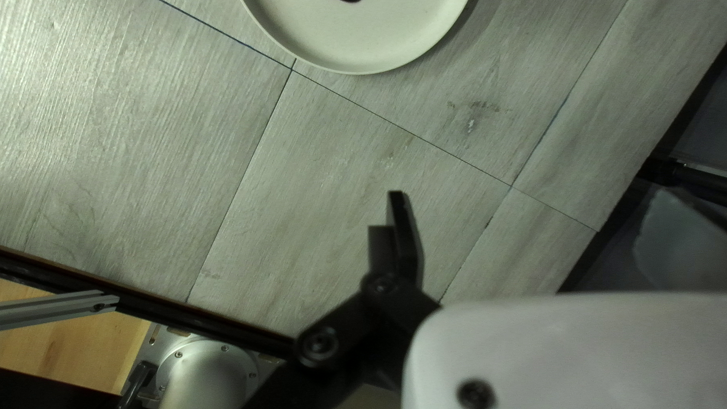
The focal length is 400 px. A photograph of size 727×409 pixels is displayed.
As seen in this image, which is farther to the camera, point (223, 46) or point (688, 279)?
point (223, 46)

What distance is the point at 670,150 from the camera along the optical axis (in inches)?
23.63

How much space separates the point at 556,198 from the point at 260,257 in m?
0.389

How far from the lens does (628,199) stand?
61.8 cm

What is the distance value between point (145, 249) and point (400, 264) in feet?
1.423

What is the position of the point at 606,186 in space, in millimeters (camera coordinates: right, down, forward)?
(330, -22, 546)

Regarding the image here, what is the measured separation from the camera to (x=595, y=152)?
52.7cm

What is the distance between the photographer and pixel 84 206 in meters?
0.437

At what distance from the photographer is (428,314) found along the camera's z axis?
9.0 cm

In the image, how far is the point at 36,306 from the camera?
1.286 ft

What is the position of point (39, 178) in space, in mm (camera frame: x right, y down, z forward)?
(-328, -24, 420)

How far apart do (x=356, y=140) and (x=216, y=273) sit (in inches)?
9.04

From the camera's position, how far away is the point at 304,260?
50.4 cm

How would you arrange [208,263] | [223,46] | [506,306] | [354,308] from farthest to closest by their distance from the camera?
[208,263], [223,46], [354,308], [506,306]

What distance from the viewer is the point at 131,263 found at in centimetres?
46.6

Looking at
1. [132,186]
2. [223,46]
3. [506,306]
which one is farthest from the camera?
[132,186]

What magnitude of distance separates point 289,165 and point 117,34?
8.12 inches

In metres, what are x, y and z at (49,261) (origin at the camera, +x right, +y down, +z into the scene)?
(-0.339, 0.066, 0.449)

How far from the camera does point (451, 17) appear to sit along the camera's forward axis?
420 millimetres

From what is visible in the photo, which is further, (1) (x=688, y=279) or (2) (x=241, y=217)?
(2) (x=241, y=217)

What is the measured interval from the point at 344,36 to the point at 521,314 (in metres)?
0.398

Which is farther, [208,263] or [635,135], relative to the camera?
[635,135]

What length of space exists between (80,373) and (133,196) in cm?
24.7
